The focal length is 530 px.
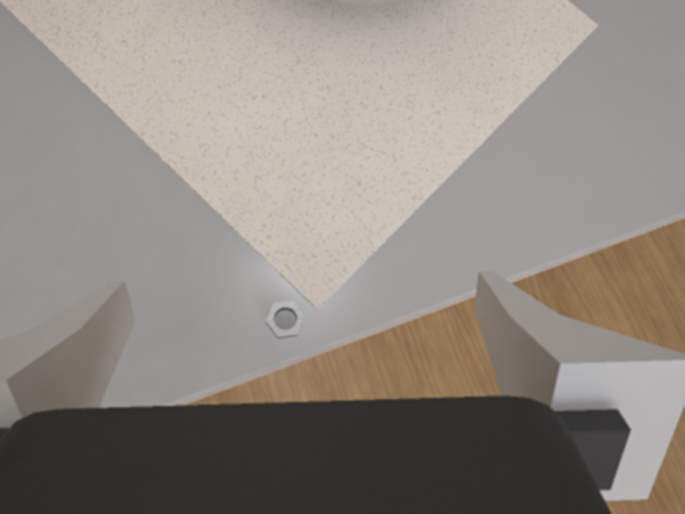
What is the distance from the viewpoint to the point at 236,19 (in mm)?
297

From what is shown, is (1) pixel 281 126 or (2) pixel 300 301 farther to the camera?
(1) pixel 281 126

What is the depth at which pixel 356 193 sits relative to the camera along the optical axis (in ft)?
0.906

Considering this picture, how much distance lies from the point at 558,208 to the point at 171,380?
220mm

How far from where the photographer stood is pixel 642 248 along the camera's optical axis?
114.6cm

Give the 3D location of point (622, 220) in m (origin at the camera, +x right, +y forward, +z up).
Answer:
(0.156, 0.293, 0.020)

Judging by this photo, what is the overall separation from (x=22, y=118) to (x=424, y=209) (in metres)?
0.213

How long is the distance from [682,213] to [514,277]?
111 mm

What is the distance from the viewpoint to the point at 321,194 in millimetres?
274

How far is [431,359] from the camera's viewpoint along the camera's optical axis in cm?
102.6

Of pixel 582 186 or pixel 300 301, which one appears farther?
pixel 582 186

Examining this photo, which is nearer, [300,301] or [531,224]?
[300,301]

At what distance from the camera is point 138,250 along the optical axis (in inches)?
10.13

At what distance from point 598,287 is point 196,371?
41.58 inches

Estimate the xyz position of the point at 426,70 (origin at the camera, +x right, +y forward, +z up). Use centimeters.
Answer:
(4.8, 30.2, 10.7)

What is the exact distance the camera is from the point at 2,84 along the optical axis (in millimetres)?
273

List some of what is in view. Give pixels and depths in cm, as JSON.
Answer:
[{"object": "nut", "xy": [292, 309], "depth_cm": 25.1}]

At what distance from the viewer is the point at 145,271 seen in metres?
0.255
